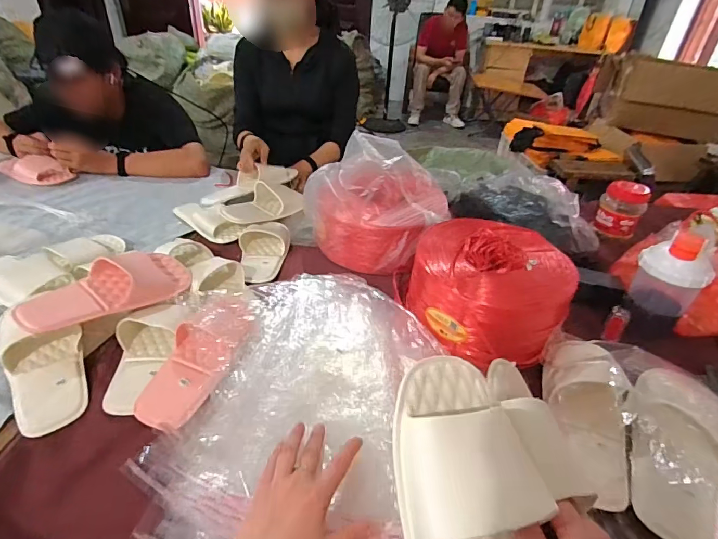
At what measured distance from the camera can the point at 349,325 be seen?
2.013ft

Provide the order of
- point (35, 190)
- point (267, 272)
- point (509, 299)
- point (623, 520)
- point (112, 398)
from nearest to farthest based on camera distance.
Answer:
point (623, 520) < point (112, 398) < point (509, 299) < point (267, 272) < point (35, 190)

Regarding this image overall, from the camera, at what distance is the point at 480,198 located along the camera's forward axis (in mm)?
1004

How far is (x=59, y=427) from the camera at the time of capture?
53.9 centimetres

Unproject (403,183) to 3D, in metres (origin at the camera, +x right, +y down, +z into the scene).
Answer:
(0.096, -0.187, 0.892)

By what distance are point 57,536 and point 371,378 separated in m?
0.41

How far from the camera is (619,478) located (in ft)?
1.65

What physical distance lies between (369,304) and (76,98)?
1.20 m

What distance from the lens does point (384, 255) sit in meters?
0.83

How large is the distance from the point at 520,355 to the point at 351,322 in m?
0.28

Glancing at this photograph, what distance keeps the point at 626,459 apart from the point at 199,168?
1.29 metres

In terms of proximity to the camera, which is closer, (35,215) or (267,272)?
(267,272)

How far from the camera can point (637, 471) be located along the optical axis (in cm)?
50.4

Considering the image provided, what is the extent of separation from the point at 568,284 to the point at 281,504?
530 mm

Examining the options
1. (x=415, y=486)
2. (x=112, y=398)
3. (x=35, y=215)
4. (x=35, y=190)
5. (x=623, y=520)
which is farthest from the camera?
(x=35, y=190)

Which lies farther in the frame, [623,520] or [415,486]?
[623,520]

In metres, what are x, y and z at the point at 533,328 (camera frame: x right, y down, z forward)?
(0.280, 0.094, 0.663)

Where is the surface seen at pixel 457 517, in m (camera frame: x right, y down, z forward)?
(0.072, 0.181, 0.301)

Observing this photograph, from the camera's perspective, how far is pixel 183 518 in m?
0.41

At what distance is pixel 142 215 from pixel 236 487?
0.83 m

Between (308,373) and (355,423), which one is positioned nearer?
(355,423)

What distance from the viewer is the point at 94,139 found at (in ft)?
4.39

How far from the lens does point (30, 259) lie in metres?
0.71
